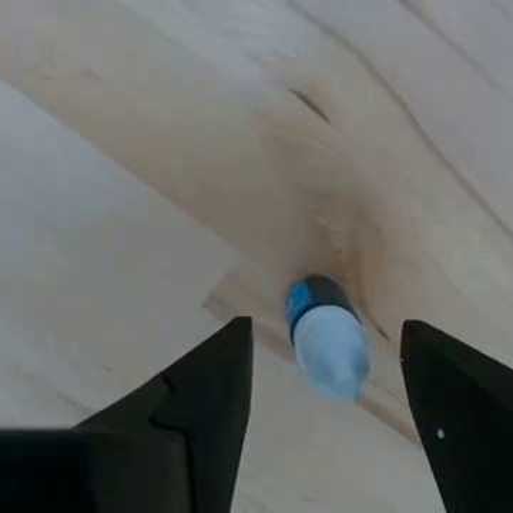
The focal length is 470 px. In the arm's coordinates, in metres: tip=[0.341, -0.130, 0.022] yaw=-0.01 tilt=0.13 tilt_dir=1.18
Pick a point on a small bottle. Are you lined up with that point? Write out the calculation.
Small bottle: at (327, 335)
Where the gripper would land: (331, 337)
Gap right in the image ≈ 0.000 m
Gap up in the image ≈ 0.000 m
Image right, in the arm's axes = (cos(yaw), sin(yaw)) = (cos(-0.01), sin(-0.01)) = (1.000, -0.010)
Image up, in the arm's axes = (-sin(yaw), cos(yaw)) = (0.010, 1.000)
Move = gap right · image right + gap up · image up = 0.000 · (1.000, -0.010) + 0.000 · (0.010, 1.000) = (0.000, 0.000) m
New position = tip + move = (0.341, -0.130) + (0.000, 0.000) = (0.341, -0.130) m
Length of the move = √(0.000² + 0.000²) = 0.000 m
Lined up (within 0.02 m)? 0.000 < 0.02, so yes
